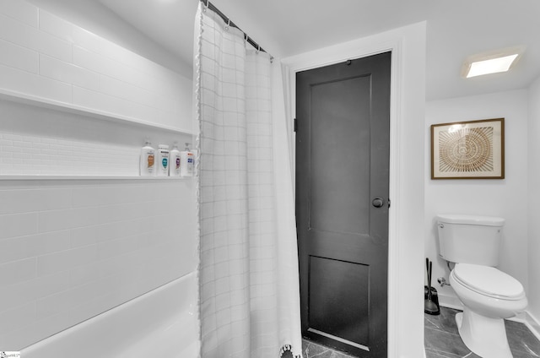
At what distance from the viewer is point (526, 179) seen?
2.11 meters

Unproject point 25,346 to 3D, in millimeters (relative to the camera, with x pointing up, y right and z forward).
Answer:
(-782, -1140, 1053)

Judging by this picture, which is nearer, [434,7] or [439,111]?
[434,7]

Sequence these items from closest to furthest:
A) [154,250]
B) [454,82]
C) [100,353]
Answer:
[100,353], [154,250], [454,82]

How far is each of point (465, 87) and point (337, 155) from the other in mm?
1594

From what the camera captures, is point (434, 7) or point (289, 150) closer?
point (434, 7)

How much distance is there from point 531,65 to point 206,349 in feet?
9.53

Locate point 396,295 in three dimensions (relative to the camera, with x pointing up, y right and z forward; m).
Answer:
(-0.74, 0.81, 1.43)

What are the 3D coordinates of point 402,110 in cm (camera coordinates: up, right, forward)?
(43, 83, 142)

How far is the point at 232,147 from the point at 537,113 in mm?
2599

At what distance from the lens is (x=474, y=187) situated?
228 centimetres

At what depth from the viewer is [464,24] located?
1332mm

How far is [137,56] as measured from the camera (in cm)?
154

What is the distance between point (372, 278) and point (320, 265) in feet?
1.20

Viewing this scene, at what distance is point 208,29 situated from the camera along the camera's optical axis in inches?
41.8

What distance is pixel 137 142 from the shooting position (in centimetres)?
155

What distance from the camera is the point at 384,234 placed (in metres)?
1.49

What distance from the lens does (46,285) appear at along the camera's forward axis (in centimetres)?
112

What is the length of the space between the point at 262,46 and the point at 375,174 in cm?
119

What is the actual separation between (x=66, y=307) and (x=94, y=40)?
1481 millimetres

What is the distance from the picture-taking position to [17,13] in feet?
3.37

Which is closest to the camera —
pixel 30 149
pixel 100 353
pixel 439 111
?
pixel 30 149

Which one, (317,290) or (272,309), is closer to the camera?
(272,309)
